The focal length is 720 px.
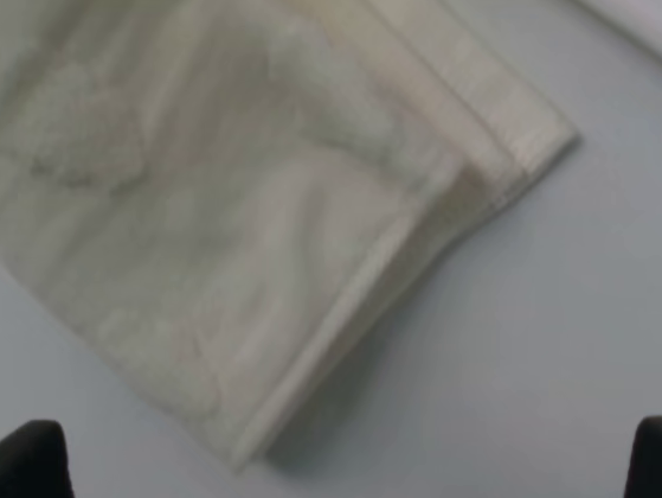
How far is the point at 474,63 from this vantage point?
194mm

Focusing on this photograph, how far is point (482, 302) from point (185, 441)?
0.324 feet

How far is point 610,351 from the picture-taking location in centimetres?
20.7

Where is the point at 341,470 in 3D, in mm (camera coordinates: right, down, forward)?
(3, 67, 220)

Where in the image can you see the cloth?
(237, 185)

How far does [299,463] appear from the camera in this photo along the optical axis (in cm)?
22.0

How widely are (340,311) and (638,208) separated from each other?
3.40 inches

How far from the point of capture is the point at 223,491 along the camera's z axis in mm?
222

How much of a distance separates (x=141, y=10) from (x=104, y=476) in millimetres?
138

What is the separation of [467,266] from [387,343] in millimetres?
32

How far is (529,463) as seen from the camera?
0.213m

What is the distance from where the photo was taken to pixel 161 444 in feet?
0.724

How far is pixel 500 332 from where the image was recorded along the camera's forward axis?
209 mm

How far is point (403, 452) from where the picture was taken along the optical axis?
21.8 cm

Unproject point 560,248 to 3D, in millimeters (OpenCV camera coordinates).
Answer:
(65, 0, 204)
